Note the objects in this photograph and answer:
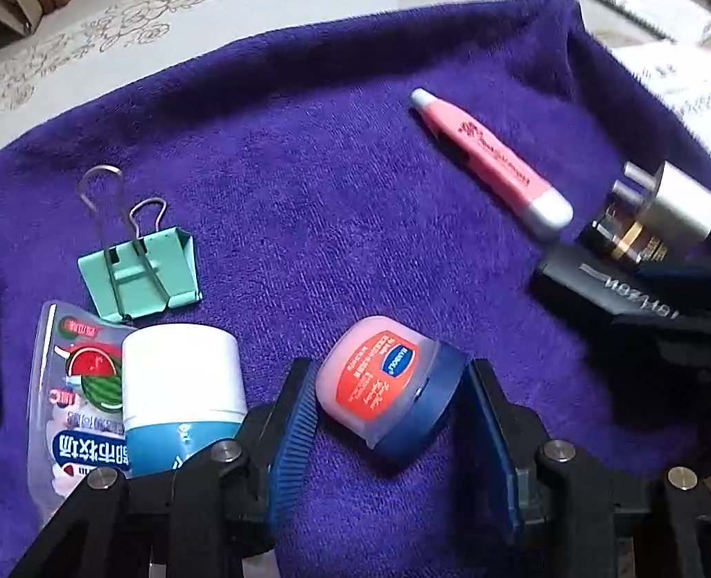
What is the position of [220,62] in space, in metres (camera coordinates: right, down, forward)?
(-0.060, -0.095, 0.157)

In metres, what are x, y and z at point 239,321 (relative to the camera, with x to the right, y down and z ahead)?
(-0.039, 0.011, 0.138)

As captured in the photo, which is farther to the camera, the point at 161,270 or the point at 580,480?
the point at 161,270

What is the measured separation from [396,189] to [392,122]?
38 millimetres

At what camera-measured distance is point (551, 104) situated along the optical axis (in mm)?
182

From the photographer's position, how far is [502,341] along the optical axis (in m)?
0.133

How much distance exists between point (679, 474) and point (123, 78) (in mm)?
306

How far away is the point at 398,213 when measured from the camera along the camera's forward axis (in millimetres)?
154

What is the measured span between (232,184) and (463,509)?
0.143 metres

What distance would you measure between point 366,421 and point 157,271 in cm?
8.4

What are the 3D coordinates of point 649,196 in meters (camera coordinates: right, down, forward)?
(0.115, -0.035, 0.135)

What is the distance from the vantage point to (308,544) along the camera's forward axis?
0.107 metres

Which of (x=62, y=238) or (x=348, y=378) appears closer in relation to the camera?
(x=348, y=378)

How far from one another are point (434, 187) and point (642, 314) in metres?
0.090

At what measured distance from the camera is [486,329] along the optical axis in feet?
0.442

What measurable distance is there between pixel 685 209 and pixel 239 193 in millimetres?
174

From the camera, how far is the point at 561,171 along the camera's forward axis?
16.2 cm

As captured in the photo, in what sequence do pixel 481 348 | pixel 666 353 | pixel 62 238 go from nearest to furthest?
pixel 666 353
pixel 481 348
pixel 62 238

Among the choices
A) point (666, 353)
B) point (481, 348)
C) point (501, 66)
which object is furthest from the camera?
point (501, 66)

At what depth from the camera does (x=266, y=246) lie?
0.150m

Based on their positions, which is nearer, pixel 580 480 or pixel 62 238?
pixel 580 480

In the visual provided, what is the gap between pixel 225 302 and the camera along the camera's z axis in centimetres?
14.1

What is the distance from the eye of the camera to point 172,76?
155 millimetres
